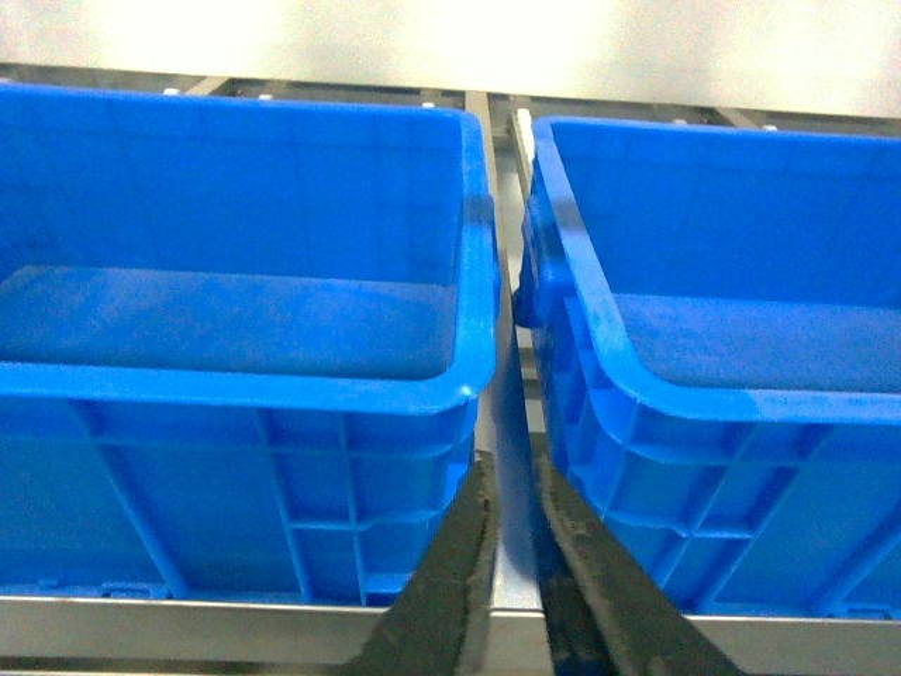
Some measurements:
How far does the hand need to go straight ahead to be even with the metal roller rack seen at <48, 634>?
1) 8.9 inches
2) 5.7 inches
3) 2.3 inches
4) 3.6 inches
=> 4
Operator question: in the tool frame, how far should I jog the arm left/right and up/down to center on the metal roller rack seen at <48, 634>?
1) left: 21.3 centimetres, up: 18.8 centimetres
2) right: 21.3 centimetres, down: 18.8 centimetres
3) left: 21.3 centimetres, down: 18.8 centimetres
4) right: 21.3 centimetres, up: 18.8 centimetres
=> 3
